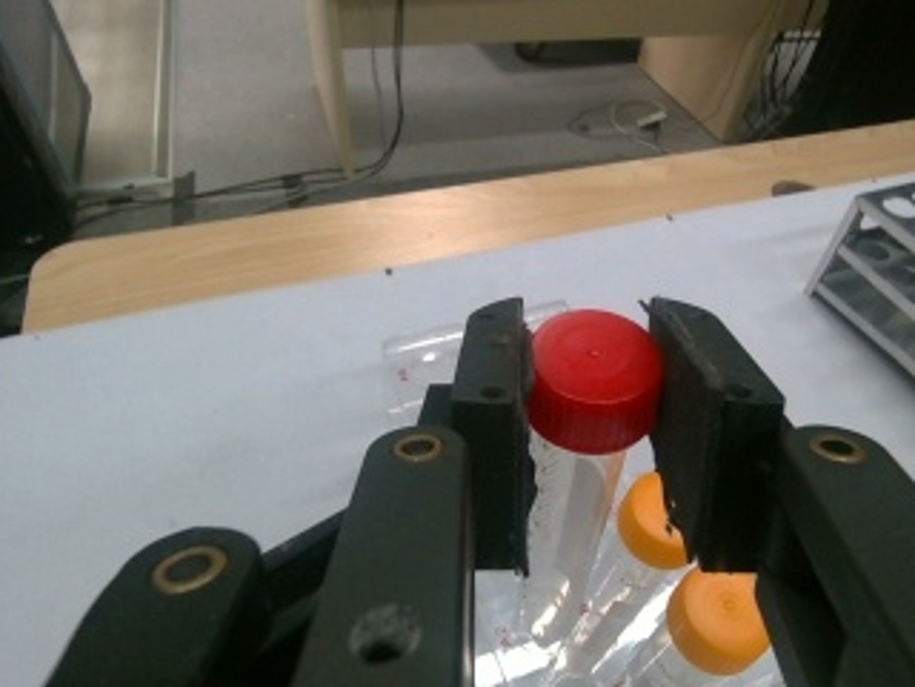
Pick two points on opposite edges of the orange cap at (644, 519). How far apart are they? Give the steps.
True span ≈ 1.9 cm
Edges: (632, 485), (662, 568)
Span in pixels = √((662 - 632)² + (568 - 485)²) = 88 px
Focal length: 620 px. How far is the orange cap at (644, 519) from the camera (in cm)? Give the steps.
Distance = focal length × true span / span in pixels = 620 × 1.9 / 88 = 13.4 cm
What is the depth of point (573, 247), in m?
0.404
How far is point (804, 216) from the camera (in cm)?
45.8
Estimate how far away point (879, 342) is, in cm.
35.4
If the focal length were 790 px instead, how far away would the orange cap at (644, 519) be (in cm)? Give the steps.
Distance = focal length × true span / span in pixels = 790 × 1.9 / 88 = 17.1 cm
